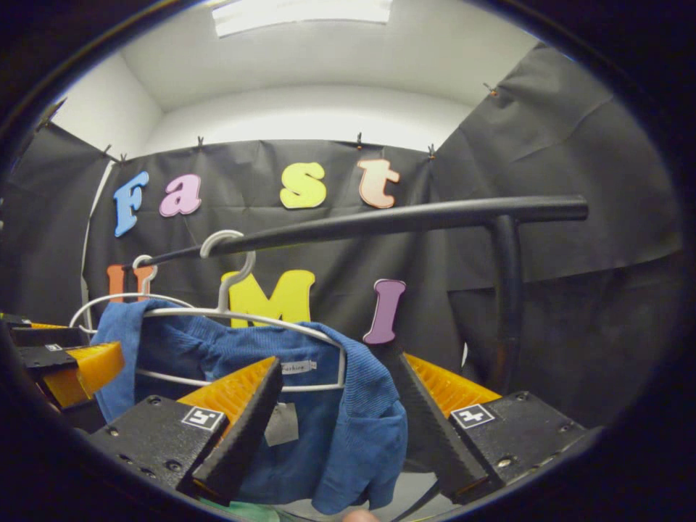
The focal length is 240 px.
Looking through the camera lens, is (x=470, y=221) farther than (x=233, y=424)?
Yes

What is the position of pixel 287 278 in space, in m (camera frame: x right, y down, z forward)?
(-0.213, 0.071, 0.793)

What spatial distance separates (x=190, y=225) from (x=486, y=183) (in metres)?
1.104

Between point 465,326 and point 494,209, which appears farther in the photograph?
point 465,326

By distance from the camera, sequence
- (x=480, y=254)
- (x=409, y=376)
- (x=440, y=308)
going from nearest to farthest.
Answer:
(x=409, y=376) → (x=480, y=254) → (x=440, y=308)

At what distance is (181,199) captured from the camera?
2.444 feet

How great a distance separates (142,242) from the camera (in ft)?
2.184

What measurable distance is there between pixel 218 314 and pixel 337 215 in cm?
73.3

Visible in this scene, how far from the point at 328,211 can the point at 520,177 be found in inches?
27.46

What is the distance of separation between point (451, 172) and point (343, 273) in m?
0.694

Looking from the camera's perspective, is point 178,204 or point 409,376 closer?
point 409,376

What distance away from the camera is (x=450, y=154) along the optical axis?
0.885 metres

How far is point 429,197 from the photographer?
1.009 meters

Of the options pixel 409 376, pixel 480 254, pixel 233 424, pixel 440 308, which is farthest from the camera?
pixel 440 308

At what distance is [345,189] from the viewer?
91.7 cm

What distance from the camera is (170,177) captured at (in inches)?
29.93

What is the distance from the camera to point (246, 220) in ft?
2.620

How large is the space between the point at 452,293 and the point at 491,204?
2.695 feet

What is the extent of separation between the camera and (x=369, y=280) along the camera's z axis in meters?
0.848

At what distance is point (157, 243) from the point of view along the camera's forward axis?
68.4cm

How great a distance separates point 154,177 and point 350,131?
110.1cm

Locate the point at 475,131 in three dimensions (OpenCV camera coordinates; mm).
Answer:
(512, -580, 672)

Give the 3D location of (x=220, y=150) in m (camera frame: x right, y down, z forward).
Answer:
(-0.590, -0.600, 0.854)
